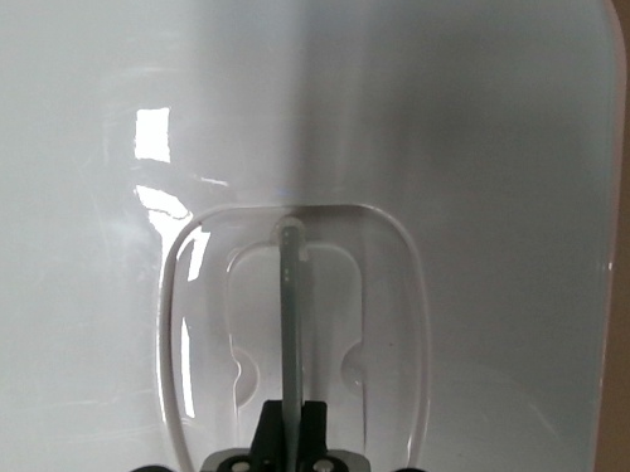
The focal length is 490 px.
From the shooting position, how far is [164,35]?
0.606 ft

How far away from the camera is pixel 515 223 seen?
7.86 inches

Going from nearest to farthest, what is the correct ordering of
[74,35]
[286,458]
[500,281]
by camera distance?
[286,458], [74,35], [500,281]

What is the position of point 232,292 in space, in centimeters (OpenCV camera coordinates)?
(-3.4, 2.3, 20.2)

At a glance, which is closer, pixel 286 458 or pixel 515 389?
pixel 286 458

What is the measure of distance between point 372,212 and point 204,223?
0.225ft

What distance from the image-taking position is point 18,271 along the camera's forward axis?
200mm

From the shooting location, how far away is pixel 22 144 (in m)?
0.19

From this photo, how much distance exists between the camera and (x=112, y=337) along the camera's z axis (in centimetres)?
20.8

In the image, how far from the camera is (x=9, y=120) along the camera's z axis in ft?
0.61

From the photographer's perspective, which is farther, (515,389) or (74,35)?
(515,389)

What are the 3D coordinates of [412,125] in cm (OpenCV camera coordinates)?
(3.8, -4.4, 19.2)

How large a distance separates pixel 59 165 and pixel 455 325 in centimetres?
17.5

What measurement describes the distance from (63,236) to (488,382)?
190mm

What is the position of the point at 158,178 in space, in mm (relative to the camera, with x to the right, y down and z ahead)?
(-63, -23, 199)

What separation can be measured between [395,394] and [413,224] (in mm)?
74

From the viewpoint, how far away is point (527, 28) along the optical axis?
18.7cm

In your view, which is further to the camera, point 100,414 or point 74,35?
point 100,414

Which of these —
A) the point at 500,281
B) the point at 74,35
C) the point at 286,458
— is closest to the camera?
the point at 286,458

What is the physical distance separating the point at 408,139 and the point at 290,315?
8.3 centimetres

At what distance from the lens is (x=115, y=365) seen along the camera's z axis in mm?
210

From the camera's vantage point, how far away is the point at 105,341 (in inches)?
8.21

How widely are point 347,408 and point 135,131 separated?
14.4 cm
